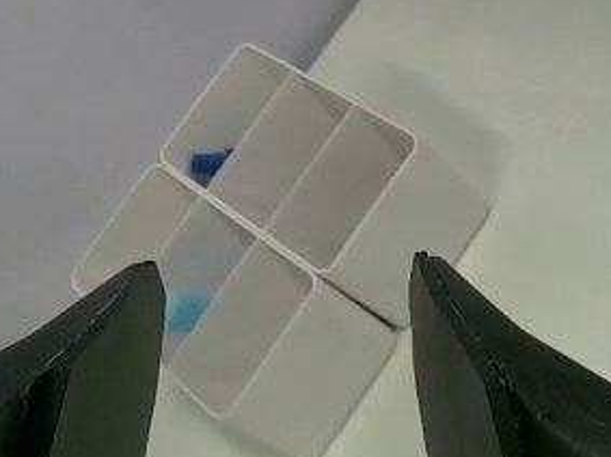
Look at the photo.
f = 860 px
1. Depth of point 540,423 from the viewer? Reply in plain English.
From where the picture was taken, point 540,423 is about 7.8 cm away.
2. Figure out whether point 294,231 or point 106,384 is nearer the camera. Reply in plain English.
Between point 106,384 and point 294,231, the one more in the foreground is point 106,384.
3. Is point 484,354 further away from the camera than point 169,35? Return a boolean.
false
